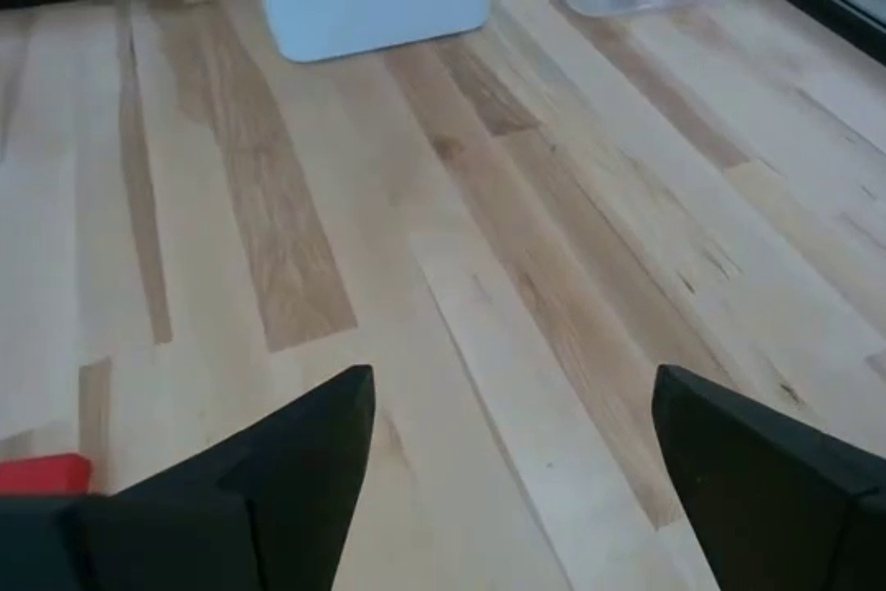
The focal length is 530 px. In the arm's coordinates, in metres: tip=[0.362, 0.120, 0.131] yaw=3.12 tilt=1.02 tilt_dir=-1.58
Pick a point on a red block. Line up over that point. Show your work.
Red block: at (53, 475)
Going straight down, the gripper lands at: (493, 554)
Offset right in the image ≈ -0.185 m
Offset up in the image ≈ 0.024 m
Image right, in the arm's axes = (cos(yaw), sin(yaw)) = (cos(3.12), sin(3.12)) = (-1.000, 0.022)
Image up, in the arm's axes = (-sin(yaw), cos(yaw)) = (-0.022, -1.000)
Move = offset right · image right + offset up · image up = -0.185 · (-1.000, 0.022) + 0.024 · (-0.022, -1.000) = (0.184, -0.028) m
Target = tip + move = (0.362, 0.120) + (0.184, -0.028) = (0.546, 0.092) m
Distance to move = √(0.184² + (-0.028)²) = 0.186 m
Already lined up (within 0.02 m)? 0.186 ≥ 0.02, so no
